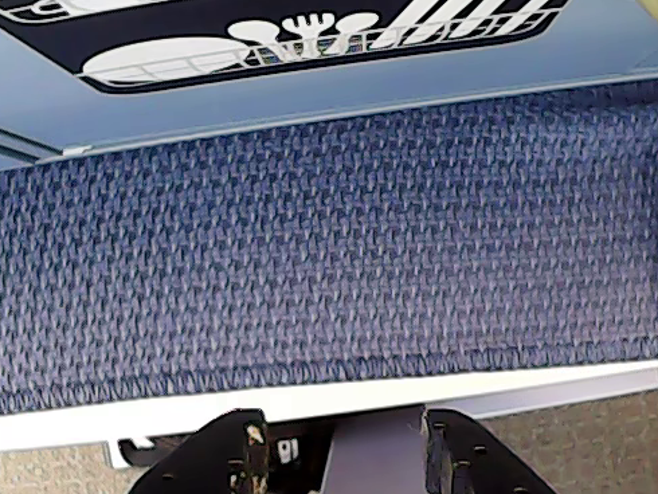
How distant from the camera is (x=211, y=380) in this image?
259 millimetres

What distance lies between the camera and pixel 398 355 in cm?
25.7

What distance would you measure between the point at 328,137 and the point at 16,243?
0.317 ft

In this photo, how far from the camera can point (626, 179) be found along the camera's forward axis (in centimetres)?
25.1

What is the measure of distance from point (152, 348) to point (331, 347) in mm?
53

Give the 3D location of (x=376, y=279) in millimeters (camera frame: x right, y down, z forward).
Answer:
(14, 9, 255)

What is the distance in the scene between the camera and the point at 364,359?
0.257 m

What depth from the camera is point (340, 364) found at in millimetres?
258

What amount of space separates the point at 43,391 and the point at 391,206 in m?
0.118

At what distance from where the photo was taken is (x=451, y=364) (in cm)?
25.7

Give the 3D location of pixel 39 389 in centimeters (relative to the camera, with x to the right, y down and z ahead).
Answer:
(-8.7, 4.3, 26.1)

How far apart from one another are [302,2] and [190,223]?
101 mm

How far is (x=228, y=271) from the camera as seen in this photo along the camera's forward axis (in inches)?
10.07

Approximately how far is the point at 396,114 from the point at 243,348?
0.266 feet

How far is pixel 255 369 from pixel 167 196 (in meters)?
0.057

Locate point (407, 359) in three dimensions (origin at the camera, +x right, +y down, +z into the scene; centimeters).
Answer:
(2.3, 3.3, 25.7)

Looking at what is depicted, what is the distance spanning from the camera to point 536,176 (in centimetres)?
25.1

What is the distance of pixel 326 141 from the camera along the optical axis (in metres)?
0.253
